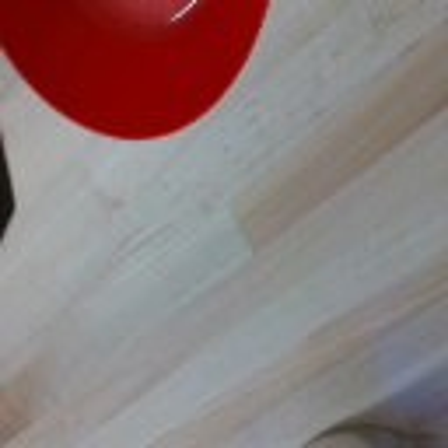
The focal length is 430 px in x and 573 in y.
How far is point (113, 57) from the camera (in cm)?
20.2
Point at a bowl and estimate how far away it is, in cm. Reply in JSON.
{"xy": [138, 57], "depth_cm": 20.4}
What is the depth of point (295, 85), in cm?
22.1
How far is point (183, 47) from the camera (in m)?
0.200
